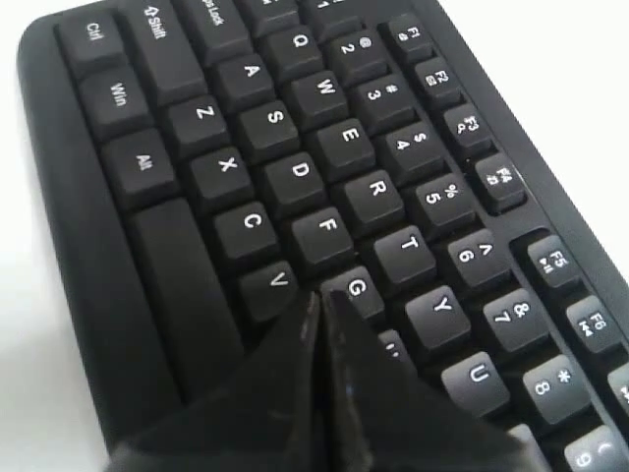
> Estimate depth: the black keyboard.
139 mm.
